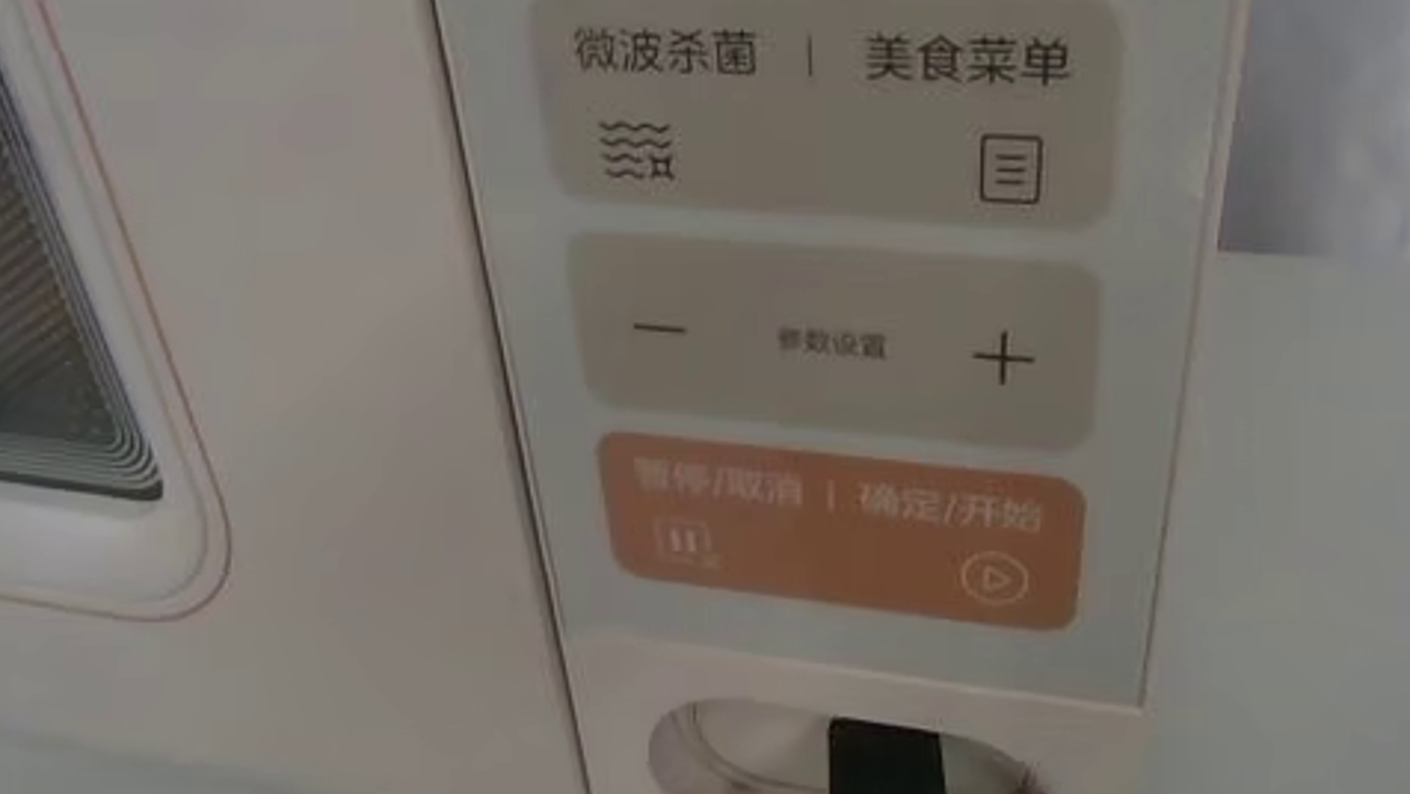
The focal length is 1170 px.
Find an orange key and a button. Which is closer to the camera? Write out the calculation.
Orange key: pixel (842, 534), depth ~ 14.0 cm
Button: pixel (724, 756), depth ~ 16.7 cm
Compare the depths: 14.0 < 16.7
Answer: orange key
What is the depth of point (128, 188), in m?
0.14
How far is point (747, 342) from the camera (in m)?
0.13
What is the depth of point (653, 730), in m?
0.17
